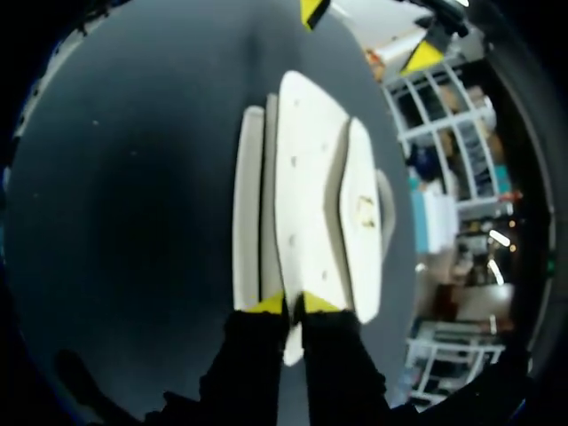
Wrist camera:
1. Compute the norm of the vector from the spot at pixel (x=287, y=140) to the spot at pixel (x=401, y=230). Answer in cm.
32.4 centimetres.
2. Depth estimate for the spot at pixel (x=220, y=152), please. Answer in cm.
13.8 centimetres.
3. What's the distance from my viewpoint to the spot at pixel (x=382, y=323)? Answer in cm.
26.6 centimetres.
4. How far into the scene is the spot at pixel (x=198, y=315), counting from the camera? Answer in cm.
11.3 centimetres.
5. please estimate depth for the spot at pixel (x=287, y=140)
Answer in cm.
10.9 centimetres.
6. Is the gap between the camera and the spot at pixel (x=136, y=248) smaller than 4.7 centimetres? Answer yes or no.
No.
